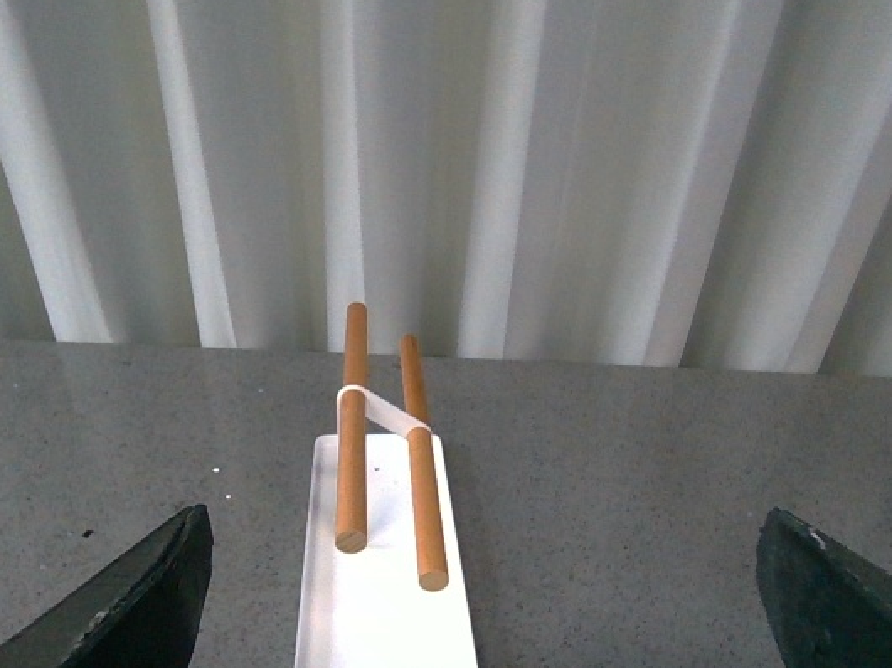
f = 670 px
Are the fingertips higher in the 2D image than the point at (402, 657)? yes
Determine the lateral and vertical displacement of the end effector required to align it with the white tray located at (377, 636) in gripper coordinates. left: 3.3 centimeters and down: 27.0 centimeters
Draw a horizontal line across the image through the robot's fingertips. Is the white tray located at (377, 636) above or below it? below
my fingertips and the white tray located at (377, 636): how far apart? 34.2 centimeters
